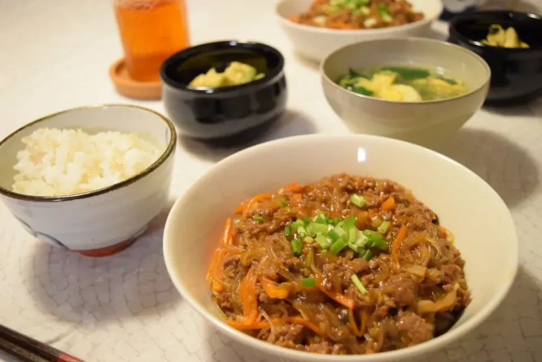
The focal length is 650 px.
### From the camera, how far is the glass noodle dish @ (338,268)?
Close to 34 centimeters.

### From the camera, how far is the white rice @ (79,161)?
Close to 41 centimeters.

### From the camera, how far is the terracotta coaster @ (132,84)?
Close to 58 centimeters.

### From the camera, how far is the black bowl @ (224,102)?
Close to 47 centimeters.

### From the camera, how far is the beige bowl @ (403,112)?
Close to 42 centimeters.

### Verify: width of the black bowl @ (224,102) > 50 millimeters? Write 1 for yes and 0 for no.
1

